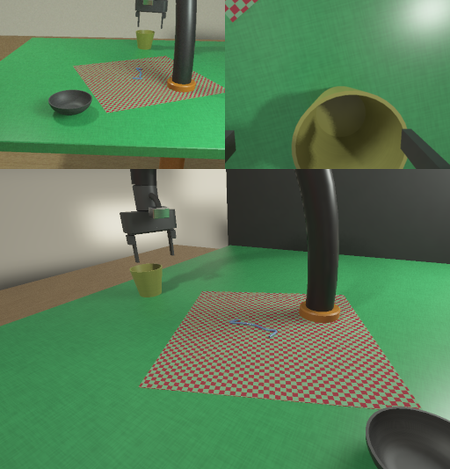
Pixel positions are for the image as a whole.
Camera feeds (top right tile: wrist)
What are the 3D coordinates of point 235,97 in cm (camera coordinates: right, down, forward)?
(-11.8, 1.5, 21.1)

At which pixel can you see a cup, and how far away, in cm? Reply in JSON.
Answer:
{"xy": [349, 142], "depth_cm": 21.7}

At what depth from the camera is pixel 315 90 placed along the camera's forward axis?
0.217 meters

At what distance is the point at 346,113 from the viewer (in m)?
0.221

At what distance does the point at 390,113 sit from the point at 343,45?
9.3cm

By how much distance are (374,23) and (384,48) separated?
0.030 meters

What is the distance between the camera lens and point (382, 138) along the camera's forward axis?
0.601 ft

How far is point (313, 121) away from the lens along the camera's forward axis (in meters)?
0.205

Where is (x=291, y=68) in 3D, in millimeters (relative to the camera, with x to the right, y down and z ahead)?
(-52, -18, 209)

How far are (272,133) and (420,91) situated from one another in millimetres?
182

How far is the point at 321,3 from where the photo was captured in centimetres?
19.8

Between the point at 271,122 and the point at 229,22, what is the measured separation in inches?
4.70

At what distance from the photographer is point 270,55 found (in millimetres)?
205

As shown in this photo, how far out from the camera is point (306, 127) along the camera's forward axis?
0.583ft

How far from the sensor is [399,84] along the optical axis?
0.734ft
